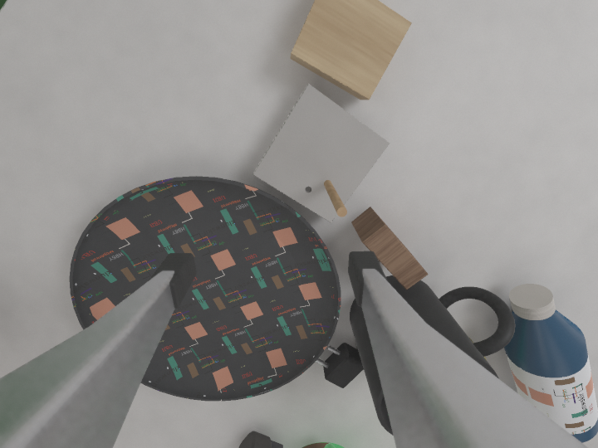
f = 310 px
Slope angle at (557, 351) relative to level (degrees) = 29
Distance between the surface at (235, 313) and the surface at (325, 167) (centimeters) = 16
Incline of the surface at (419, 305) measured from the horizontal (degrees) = 90
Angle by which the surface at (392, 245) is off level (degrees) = 0
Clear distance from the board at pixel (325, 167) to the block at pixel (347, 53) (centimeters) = 1
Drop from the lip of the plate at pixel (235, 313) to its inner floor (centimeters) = 2
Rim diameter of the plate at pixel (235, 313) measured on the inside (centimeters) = 22
